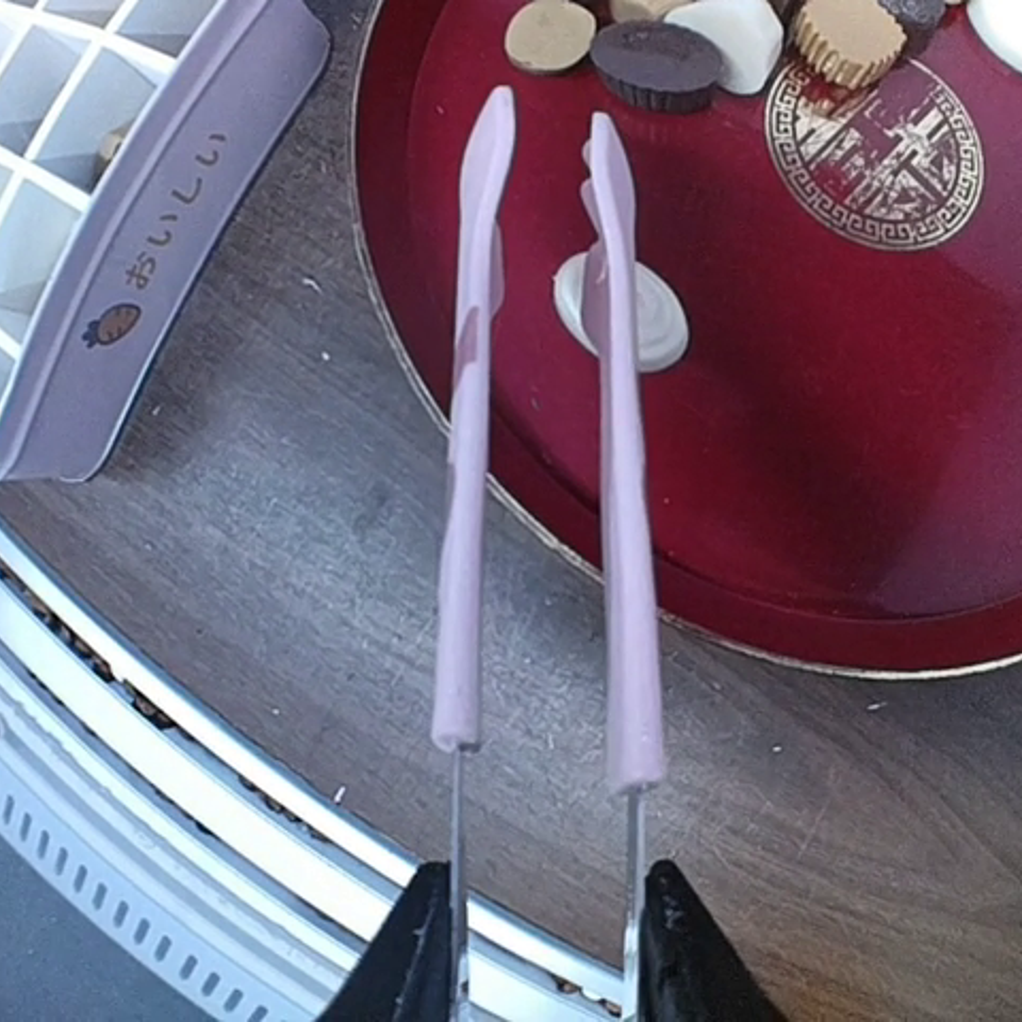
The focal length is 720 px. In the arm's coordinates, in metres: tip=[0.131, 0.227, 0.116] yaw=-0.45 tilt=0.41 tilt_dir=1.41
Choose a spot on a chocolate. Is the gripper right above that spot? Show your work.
Chocolate: pixel (656, 64)
Where the gripper would land: (595, 690)
Gap right in the image ≈ 0.024 m
Gap up in the image ≈ 0.171 m
Image right, in the arm's axes = (cos(yaw), sin(yaw)) = (cos(-0.45), sin(-0.45)) = (0.900, -0.435)
Image up, in the arm's axes = (-sin(yaw), cos(yaw)) = (0.435, 0.900)
Move = gap right × image right + gap up × image up = 0.024 × (0.900, -0.435) + 0.171 × (0.435, 0.900) = (0.096, 0.143) m
New position = tip + move = (0.131, 0.227) + (0.096, 0.143) = (0.227, 0.370) m
Distance to move = √(0.096² + 0.143²) = 0.172 m
Lined up (within 0.02 m)? 0.172 ≥ 0.02, so no
